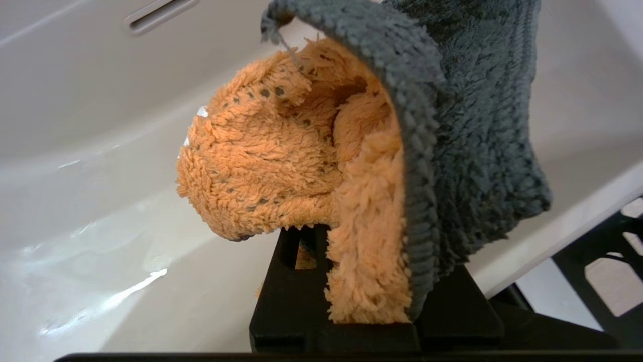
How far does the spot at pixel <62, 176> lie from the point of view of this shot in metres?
0.329m

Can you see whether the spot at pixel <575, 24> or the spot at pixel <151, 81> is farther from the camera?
the spot at pixel <151, 81>

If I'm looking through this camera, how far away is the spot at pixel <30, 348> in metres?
0.286m

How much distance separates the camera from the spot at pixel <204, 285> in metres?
0.324m

